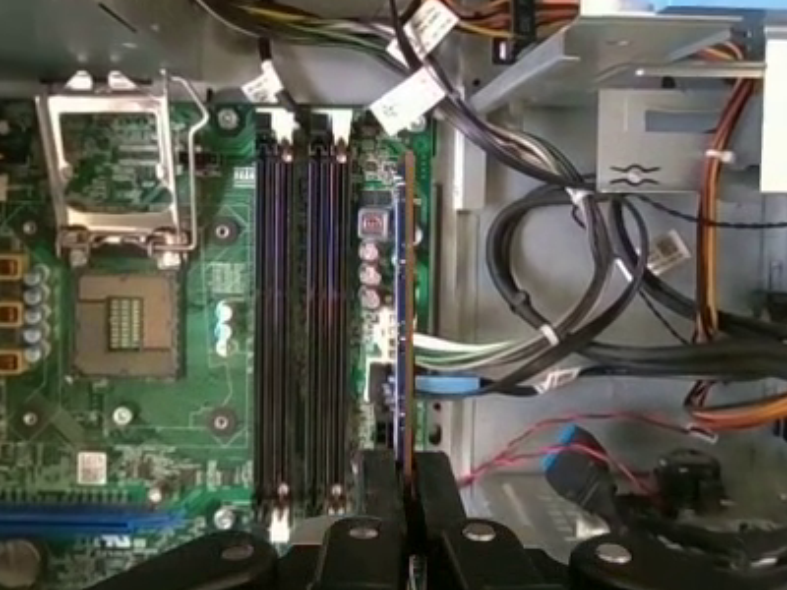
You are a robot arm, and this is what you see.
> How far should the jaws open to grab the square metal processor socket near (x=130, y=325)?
4.0 centimetres
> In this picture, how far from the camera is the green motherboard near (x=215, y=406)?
30.6 centimetres
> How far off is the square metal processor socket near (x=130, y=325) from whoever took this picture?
30.3 centimetres
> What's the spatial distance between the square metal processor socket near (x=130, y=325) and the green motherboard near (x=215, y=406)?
4.6 centimetres
